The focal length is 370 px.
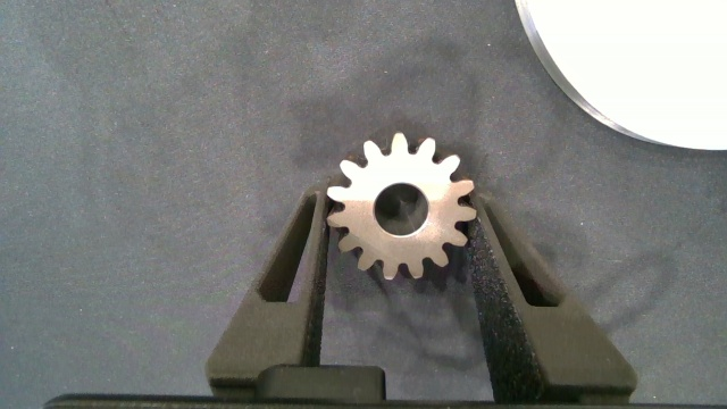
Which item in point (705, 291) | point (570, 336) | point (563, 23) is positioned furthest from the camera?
point (705, 291)

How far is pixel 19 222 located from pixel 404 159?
138mm

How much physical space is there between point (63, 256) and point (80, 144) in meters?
0.04

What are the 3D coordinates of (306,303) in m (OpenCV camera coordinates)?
(-0.012, 0.020, 0.075)

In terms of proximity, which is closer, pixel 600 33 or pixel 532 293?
pixel 532 293

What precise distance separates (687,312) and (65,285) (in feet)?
0.77

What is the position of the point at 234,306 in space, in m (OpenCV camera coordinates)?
(-0.048, 0.038, 0.138)

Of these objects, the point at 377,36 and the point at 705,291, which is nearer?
the point at 377,36

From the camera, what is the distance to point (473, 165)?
125 millimetres

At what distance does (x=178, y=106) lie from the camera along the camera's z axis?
0.12m

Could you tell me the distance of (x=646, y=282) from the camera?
136mm

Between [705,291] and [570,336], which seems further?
[705,291]

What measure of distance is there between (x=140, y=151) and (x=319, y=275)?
0.269 ft

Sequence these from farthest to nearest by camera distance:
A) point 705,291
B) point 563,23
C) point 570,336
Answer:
1. point 705,291
2. point 563,23
3. point 570,336

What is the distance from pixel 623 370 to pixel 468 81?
8.8 centimetres

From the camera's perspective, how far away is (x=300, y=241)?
10.1cm

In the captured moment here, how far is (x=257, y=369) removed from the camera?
64mm

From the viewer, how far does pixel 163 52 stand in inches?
4.57

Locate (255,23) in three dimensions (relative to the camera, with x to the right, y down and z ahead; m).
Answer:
(-0.034, -0.056, 0.114)

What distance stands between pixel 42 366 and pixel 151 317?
52mm

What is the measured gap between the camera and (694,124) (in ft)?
0.38

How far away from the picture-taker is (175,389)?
5.81 inches

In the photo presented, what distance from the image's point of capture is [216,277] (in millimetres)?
135
